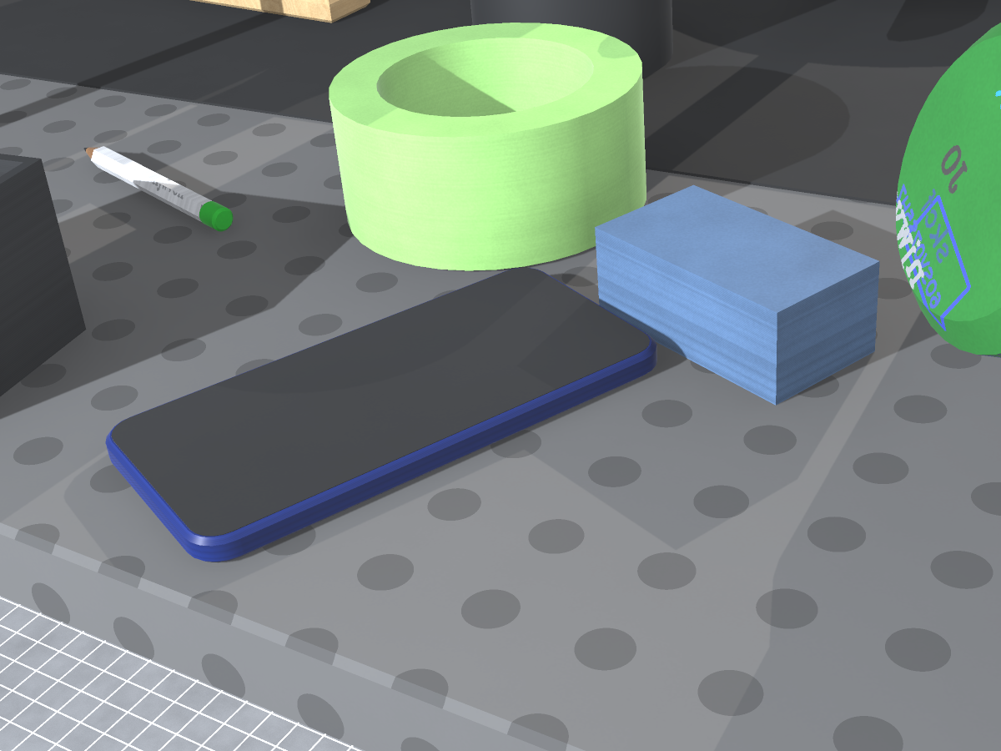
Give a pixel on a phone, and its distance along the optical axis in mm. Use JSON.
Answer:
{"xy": [371, 410], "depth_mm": 420}

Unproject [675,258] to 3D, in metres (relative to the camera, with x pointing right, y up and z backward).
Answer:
(0.051, 0.034, -0.436)

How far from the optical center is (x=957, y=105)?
0.306m

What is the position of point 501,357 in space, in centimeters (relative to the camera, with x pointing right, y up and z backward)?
(0.0, 0.5, -43.9)

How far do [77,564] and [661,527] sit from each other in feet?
0.493

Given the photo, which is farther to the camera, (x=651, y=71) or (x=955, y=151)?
(x=651, y=71)

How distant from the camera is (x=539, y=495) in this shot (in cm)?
39.3

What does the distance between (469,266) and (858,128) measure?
17.5 cm

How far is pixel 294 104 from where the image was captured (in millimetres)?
648

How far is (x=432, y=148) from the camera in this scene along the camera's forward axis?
48.1 centimetres

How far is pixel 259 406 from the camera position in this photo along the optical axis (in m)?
0.427

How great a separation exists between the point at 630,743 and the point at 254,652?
0.326ft

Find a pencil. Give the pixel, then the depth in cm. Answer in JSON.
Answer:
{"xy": [162, 188], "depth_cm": 56.7}

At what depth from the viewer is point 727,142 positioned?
1.887ft

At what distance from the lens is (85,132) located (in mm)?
644

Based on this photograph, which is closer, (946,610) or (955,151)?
(955,151)

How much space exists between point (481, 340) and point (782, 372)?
9.0 cm

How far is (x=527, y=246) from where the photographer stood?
0.498m

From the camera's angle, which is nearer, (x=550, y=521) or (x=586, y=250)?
(x=550, y=521)
